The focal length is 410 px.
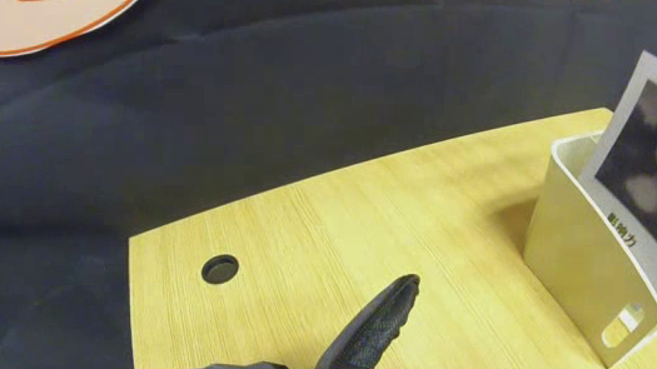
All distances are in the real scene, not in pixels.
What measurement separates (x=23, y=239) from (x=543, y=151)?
976 mm

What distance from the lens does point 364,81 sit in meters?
0.610

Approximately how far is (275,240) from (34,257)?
42.6 centimetres

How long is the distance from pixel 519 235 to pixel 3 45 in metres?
0.771

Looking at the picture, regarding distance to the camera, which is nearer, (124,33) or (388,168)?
(124,33)

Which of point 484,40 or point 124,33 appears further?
point 484,40

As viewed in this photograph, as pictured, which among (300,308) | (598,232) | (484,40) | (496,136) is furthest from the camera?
(496,136)

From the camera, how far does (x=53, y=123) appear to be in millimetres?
440

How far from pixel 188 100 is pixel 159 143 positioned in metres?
0.084

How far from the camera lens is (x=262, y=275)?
0.549m

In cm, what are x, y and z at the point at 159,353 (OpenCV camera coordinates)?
(-22.8, 24.9, 45.6)

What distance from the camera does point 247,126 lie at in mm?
586

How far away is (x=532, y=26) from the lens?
0.609 m

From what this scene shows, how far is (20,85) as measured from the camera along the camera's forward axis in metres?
0.383

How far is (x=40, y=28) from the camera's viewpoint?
348mm

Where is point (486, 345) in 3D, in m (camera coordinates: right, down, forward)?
(0.198, 0.213, 0.424)

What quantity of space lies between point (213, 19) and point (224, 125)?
0.610 ft

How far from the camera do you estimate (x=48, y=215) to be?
0.517 metres

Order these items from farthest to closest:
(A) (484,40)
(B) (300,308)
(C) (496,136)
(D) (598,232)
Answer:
(C) (496,136) → (A) (484,40) → (B) (300,308) → (D) (598,232)

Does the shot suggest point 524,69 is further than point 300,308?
Yes

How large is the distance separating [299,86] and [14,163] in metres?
0.431

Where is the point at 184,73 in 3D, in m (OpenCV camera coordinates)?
(-0.182, -0.174, 0.486)

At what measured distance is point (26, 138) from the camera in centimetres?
43.0
